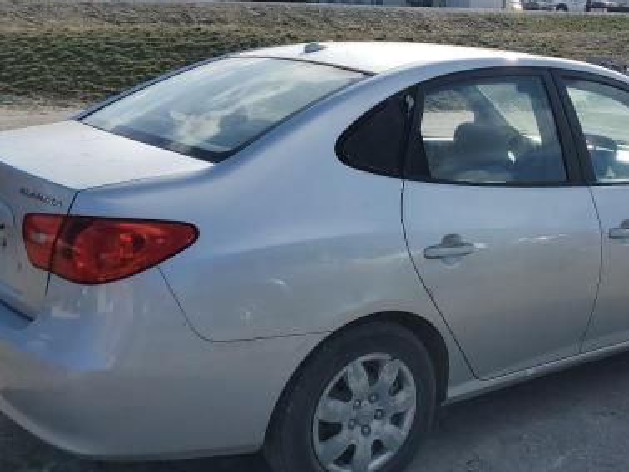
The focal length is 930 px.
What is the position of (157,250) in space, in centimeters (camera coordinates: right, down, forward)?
(-49, 5, 297)

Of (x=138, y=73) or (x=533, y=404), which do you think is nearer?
(x=533, y=404)

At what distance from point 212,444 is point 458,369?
107cm

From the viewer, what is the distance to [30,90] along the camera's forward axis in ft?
60.2

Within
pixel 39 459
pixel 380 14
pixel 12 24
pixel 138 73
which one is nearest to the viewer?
pixel 39 459

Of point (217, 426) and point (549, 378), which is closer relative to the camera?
point (217, 426)

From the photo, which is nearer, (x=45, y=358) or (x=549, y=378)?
(x=45, y=358)

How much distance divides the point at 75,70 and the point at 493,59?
16785 mm

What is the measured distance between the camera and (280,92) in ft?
12.3

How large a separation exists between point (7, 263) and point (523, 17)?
38648 millimetres

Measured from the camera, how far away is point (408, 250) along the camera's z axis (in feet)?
11.1

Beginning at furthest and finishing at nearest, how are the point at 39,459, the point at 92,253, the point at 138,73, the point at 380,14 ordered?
the point at 380,14, the point at 138,73, the point at 39,459, the point at 92,253

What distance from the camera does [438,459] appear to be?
3838 millimetres

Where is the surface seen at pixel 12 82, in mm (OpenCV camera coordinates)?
(-5783, -2951, 18748)

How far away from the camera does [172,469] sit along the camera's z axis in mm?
3736

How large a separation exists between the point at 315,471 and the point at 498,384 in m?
0.97

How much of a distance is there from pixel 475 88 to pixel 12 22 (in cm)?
2828

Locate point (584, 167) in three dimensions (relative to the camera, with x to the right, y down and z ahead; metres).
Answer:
(1.19, -0.31, 4.04)

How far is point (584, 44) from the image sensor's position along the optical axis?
1126 inches

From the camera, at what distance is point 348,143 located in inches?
134

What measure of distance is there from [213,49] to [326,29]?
32.4 ft

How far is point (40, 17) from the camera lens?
1227 inches

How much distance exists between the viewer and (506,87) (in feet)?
13.0
